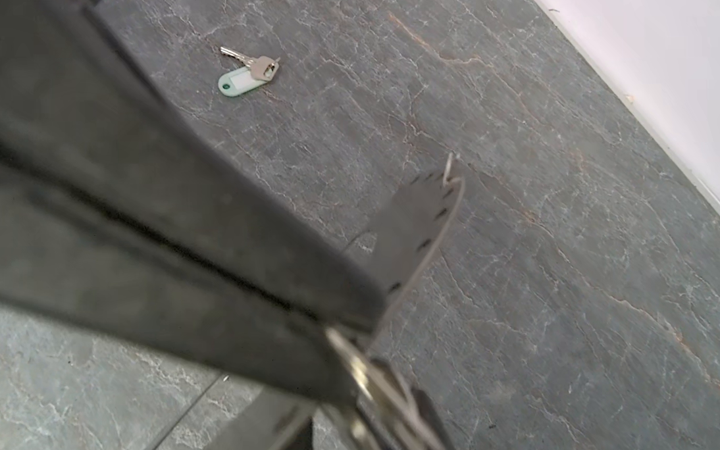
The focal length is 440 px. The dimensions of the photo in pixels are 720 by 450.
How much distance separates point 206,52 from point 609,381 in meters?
0.421

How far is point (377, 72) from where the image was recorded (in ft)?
1.357

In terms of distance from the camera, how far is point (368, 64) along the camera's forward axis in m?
0.413

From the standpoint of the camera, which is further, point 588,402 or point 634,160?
point 634,160

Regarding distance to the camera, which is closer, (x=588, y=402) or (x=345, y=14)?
(x=588, y=402)

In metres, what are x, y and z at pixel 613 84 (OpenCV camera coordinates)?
(0.293, -0.154, 0.499)

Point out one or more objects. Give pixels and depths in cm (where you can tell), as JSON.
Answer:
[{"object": "keys", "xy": [248, 74], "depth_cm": 37.3}, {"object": "small silver split ring", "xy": [374, 390]}]

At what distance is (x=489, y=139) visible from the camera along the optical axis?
0.424 meters

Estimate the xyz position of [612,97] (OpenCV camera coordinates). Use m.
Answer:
(0.285, -0.137, 0.490)

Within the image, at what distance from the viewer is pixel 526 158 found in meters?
0.429

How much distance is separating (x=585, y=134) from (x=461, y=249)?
0.204 metres

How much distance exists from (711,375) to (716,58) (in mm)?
286

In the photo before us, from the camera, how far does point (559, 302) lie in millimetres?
388

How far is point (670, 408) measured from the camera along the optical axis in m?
0.385

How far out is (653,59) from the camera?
47.6 cm

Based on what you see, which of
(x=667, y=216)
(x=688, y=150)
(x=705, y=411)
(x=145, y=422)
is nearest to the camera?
(x=145, y=422)

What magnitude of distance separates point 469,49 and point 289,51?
0.194 metres

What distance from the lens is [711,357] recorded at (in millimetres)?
413
